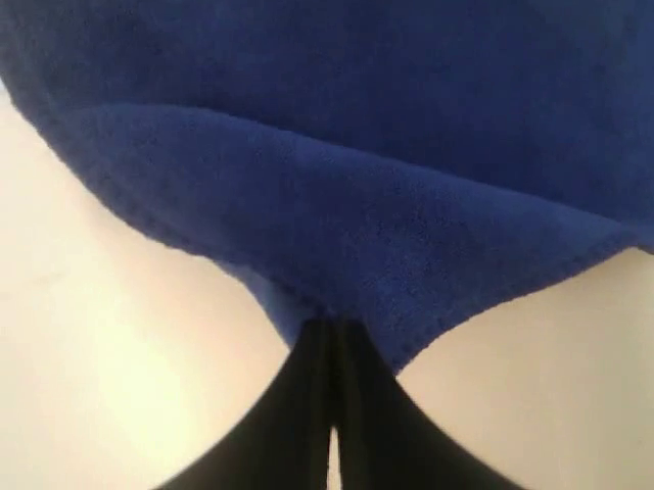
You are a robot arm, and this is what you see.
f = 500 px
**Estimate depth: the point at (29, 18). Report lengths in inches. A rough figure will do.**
Somewhere near 5 in.

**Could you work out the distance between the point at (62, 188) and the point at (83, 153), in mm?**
roughly 19 mm

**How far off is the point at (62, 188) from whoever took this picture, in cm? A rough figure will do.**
About 15 cm from the camera.

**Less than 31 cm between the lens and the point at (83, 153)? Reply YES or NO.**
YES

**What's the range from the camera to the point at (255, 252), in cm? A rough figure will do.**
Roughly 15 cm.

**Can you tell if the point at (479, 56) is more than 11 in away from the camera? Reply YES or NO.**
NO

